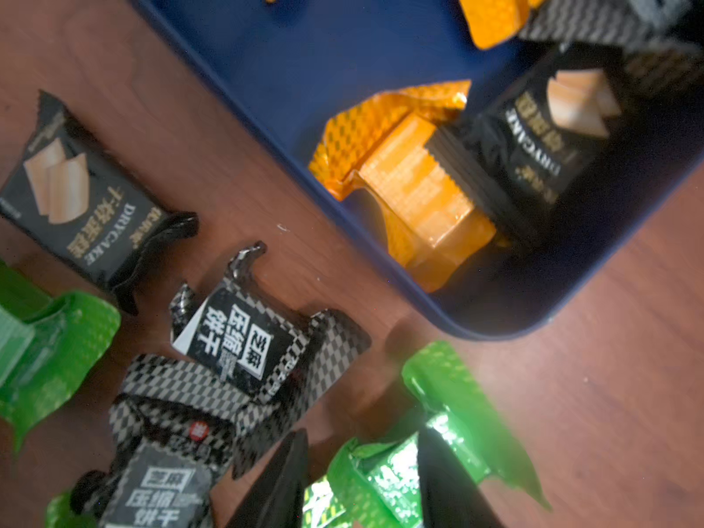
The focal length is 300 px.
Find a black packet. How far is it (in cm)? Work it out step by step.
Pixel: (73, 199)
Opposite edges: (22, 151), (158, 257)
Apparent size = sqrt((158 - 22)^2 + (257 - 151)^2) = 172 px
Real size: about 7.5 cm
Depth = focal length * real size / apparent size = 300 * 7.5 / 172 = 13.1 cm
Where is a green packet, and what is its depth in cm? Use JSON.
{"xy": [29, 342], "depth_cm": 11.9}
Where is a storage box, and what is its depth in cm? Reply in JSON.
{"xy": [290, 59], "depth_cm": 13.3}
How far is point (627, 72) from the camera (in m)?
0.113
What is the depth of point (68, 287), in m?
0.138
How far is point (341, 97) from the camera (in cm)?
13.3
